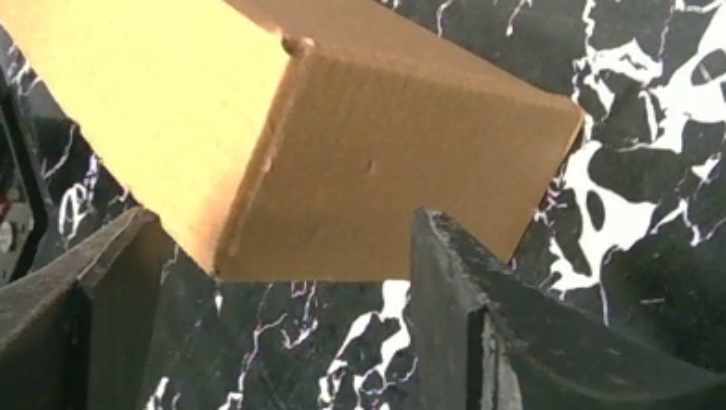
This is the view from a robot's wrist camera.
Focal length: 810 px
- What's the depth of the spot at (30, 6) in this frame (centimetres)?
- The depth is 24.0 cm.
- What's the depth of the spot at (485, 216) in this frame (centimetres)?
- The depth is 20.1 cm.
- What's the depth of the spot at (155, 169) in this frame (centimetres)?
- The depth is 17.4 cm.
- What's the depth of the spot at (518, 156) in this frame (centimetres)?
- The depth is 19.6 cm.
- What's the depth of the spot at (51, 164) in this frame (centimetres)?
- The depth is 46.3 cm.
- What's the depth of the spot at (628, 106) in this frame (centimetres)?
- The depth is 19.6 cm.
